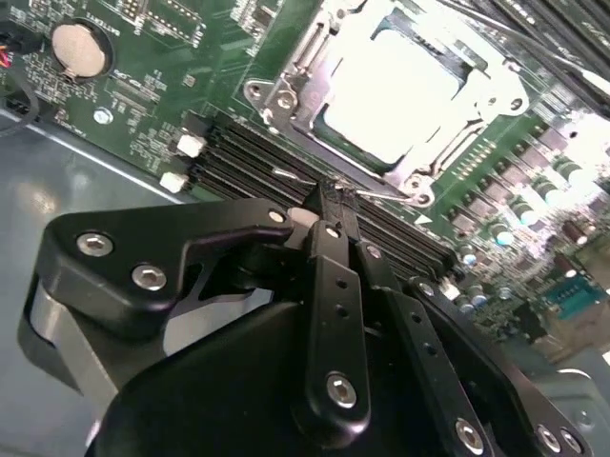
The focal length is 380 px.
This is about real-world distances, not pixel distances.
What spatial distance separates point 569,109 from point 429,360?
13.9cm

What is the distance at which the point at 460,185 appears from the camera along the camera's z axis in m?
0.179

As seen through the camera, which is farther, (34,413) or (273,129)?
(34,413)

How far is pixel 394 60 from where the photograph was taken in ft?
0.465

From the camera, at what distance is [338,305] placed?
8.4 cm

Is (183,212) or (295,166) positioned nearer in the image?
(183,212)

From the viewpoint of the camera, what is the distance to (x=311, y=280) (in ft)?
0.300

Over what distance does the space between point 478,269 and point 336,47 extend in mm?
142

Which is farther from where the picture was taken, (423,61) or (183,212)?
(423,61)

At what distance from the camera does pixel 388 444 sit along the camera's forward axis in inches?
2.52

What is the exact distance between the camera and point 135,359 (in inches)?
2.62

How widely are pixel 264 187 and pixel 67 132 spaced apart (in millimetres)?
93

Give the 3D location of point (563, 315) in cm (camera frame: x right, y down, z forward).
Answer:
(14.7, 5.0, 21.1)

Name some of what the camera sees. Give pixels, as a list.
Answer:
- thin wire lever (386, 193)

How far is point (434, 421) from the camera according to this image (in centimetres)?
6.5

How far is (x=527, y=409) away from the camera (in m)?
0.082

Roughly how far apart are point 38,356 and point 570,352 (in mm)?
239

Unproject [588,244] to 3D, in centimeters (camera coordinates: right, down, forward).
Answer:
(14.9, 0.9, 19.5)
